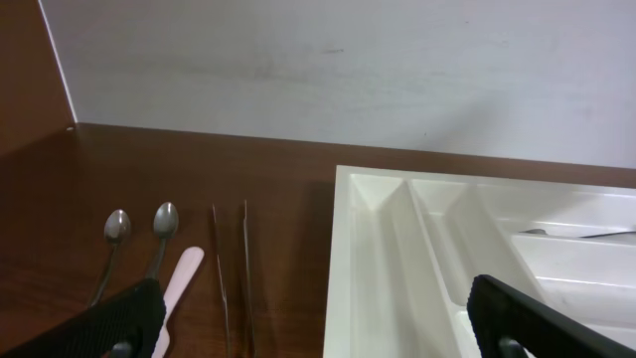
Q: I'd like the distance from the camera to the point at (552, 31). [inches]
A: approximately 19.7 inches
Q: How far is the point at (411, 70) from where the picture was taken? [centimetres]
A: approximately 54.6 centimetres
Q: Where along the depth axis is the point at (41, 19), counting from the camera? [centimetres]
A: approximately 56.3 centimetres
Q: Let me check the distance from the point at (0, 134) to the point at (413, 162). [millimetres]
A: approximately 685 millimetres
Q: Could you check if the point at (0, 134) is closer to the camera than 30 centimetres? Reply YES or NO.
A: NO
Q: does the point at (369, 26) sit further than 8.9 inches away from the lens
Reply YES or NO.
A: YES
